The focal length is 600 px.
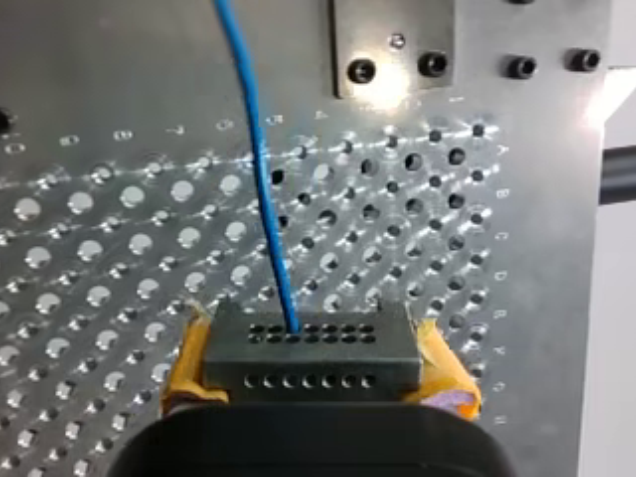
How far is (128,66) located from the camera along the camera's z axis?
0.749 feet

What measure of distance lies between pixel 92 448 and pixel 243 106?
166 millimetres

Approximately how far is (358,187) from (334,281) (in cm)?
4.4

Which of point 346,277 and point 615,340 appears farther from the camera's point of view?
point 615,340

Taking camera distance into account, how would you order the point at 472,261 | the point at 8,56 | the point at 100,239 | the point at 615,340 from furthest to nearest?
the point at 615,340 → the point at 472,261 → the point at 100,239 → the point at 8,56

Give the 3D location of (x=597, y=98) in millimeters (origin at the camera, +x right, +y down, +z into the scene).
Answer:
(126, -63, 276)

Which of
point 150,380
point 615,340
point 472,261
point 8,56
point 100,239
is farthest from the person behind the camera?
point 615,340

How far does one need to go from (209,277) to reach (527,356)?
166 millimetres

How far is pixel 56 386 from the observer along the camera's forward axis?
0.834ft

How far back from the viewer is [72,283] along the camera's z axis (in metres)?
0.24

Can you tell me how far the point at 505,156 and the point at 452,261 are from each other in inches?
2.09

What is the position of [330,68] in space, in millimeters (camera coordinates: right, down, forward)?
(5, -69, 246)

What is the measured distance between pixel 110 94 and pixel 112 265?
69mm

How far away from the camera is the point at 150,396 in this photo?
0.27 meters

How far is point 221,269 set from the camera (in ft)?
0.84

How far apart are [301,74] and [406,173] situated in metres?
0.06

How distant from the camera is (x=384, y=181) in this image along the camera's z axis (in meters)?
0.26

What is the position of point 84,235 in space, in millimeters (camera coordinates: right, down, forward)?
(-95, -1, 241)

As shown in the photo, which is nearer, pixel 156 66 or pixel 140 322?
pixel 156 66

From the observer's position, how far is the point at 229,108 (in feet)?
0.79

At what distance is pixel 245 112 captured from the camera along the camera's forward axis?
238 millimetres

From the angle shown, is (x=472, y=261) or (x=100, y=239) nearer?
(x=100, y=239)

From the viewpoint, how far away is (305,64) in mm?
243
